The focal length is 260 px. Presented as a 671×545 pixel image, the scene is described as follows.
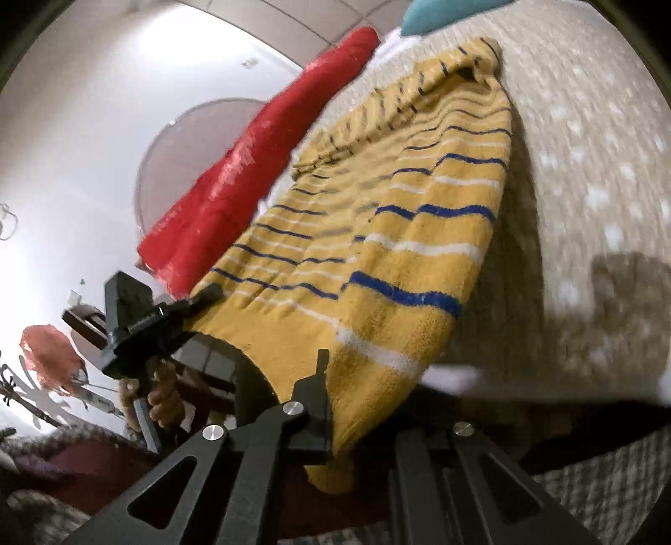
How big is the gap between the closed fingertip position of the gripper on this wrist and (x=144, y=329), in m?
0.211

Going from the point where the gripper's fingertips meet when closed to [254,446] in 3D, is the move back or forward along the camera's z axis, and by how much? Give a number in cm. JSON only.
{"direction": "back", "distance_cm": 7.0}

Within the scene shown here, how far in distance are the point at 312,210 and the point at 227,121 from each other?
165.6 centimetres

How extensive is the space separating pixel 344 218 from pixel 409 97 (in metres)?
0.176

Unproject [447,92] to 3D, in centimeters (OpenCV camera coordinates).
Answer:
(12.3, -20.8, 19.4)

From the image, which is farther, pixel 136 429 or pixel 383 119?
pixel 383 119

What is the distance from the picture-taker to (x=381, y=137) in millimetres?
283

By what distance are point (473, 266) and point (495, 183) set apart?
47 mm

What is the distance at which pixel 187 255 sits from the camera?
24.04 inches

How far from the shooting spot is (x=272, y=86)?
5.335 ft

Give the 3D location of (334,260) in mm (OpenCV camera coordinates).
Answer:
(2, -24, 219)

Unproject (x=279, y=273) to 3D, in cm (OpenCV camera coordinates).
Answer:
(-5.1, -1.6, 25.3)

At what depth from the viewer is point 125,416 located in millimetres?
194

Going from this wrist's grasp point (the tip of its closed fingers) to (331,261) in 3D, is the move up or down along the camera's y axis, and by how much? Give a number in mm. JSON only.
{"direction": "up", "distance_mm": 60}

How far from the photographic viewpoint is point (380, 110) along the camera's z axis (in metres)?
0.288

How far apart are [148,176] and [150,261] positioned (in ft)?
2.344

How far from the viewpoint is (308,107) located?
65.9cm

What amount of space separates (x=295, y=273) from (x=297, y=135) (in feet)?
2.029

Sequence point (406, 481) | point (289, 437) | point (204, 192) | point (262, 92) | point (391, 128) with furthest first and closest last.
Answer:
point (262, 92)
point (204, 192)
point (391, 128)
point (289, 437)
point (406, 481)

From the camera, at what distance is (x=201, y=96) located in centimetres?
128.2

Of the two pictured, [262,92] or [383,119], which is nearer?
[383,119]

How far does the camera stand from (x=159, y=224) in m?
0.895

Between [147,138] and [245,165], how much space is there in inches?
45.71

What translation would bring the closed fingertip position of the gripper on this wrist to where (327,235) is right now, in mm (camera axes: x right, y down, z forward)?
(-5, -90, 125)

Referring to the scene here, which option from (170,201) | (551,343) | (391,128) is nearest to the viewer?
(551,343)

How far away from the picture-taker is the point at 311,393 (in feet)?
0.278

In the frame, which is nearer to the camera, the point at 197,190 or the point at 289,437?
the point at 289,437
